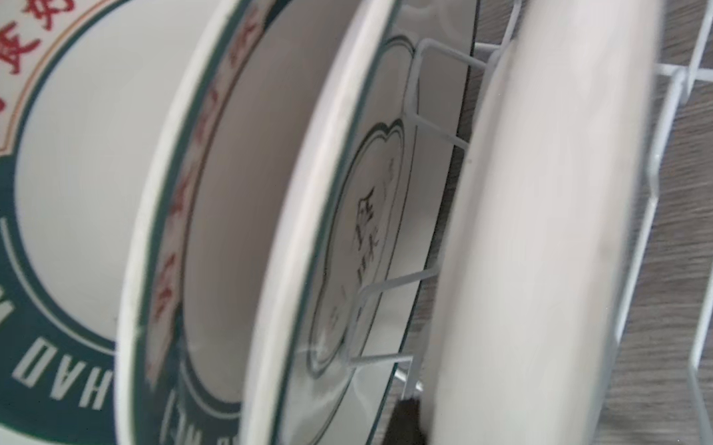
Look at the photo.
How far back from the lens is the surface at (4, 327)? In millimeters, please. A rough figure will do. Answer in a sentence.
Answer: Along the camera's viewing axis, the surface at (4, 327) is 148mm out.
Determine whether the surface at (54, 261) or the surface at (435, 432) is closer to the camera. Answer in a sentence.
Answer: Of the surface at (435, 432) and the surface at (54, 261), the one nearer the lens is the surface at (435, 432).
please estimate depth for the surface at (192, 114)
In millimeters, please. A rough figure will do. Answer in a sentence.
Answer: Looking through the camera, the surface at (192, 114) is about 77mm away.
Estimate the real-world distance between the surface at (40, 48) and the surface at (435, 432). In millimeters, please. A rough figure will do. Answer in a sentence.
Answer: The vector from the surface at (40, 48) to the surface at (435, 432) has a length of 143mm.
